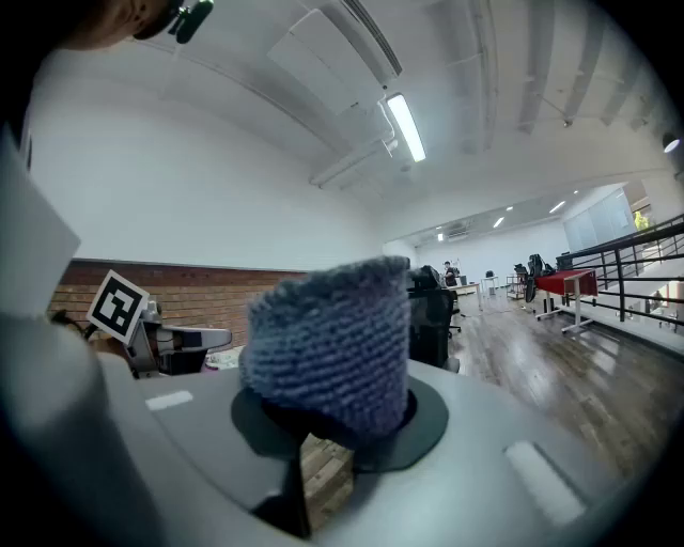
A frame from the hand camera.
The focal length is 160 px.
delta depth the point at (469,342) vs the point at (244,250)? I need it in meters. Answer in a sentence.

From the camera, the point at (469,342) is more distant than the point at (244,250) by 0.76 metres.

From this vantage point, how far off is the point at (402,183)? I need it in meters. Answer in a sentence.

The camera is separated from the point at (402,183) by 3.20 metres.

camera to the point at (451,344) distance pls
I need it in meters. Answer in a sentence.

Looking through the camera, the point at (451,344) is about 2.20 metres away.

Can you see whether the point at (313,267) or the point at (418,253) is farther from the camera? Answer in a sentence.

Comparing the point at (418,253) and the point at (313,267), the more distant object is the point at (418,253).

